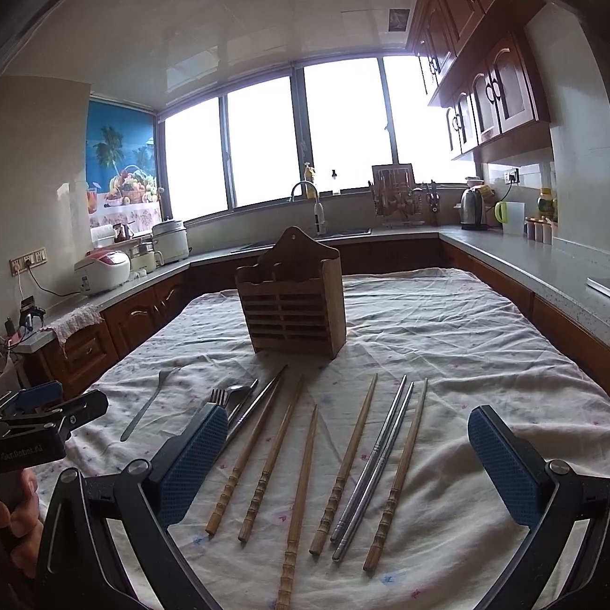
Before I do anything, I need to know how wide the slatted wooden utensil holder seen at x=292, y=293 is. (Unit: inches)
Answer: ~6.2 in
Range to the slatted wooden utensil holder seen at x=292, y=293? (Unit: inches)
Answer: ~15.4 in
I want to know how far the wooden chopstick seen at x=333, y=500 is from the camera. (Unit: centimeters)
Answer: ~19.2 cm
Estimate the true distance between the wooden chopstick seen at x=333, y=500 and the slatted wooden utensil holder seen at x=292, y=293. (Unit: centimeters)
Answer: ~27.5 cm
